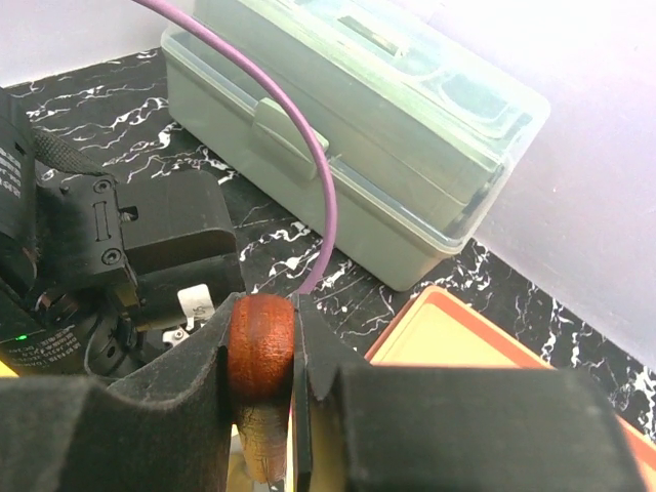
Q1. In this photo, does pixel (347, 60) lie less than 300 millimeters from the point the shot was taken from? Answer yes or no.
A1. no

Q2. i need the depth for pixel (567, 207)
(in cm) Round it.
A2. 59 centimeters

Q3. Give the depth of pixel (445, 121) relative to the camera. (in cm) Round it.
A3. 42 centimeters

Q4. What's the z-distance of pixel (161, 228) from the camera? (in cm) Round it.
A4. 17 centimeters

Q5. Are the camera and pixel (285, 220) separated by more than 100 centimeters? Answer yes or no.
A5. no

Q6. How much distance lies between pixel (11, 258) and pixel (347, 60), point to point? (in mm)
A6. 380 millimeters

